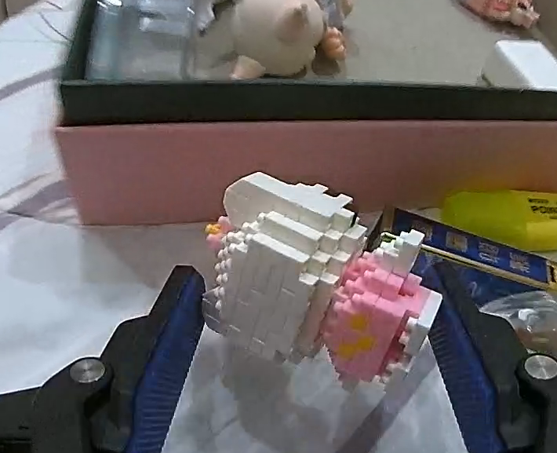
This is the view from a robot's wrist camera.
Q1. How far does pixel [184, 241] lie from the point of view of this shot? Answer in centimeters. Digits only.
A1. 15.7

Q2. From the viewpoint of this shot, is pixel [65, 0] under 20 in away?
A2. yes

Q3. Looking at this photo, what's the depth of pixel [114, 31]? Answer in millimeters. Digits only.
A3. 135

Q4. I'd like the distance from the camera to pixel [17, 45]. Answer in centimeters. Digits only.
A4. 19.9

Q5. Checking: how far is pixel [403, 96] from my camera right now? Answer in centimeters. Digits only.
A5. 13.1

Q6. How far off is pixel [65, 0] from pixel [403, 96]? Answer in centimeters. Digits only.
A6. 19.8

